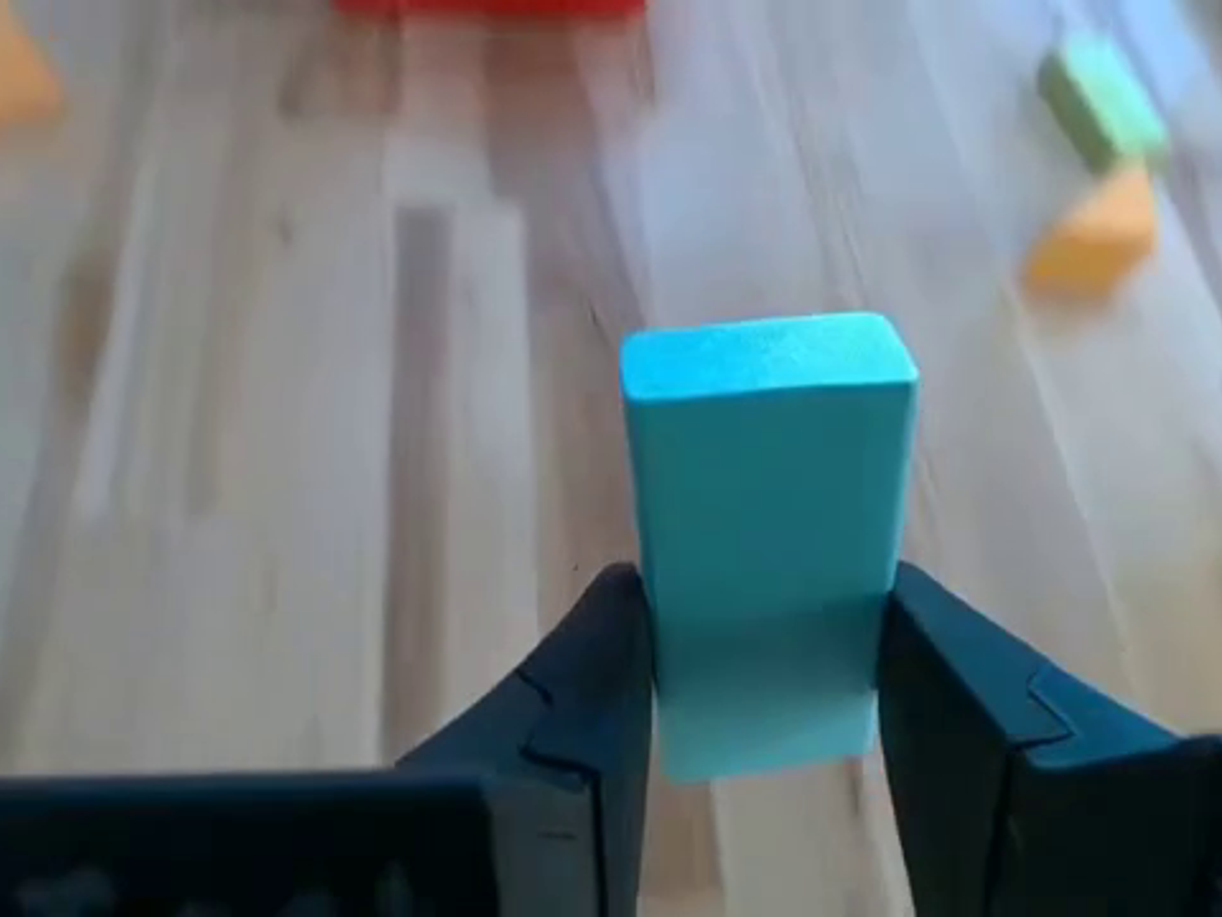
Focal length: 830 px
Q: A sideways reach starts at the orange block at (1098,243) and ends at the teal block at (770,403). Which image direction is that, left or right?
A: left
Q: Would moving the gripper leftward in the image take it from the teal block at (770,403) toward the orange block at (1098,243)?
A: no
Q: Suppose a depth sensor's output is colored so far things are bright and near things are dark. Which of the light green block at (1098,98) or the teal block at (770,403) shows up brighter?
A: the light green block
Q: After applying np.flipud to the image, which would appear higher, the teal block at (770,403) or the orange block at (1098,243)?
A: the teal block
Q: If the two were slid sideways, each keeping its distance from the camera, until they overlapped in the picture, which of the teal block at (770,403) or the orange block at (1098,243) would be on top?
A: the teal block
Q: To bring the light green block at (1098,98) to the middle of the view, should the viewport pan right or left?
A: right
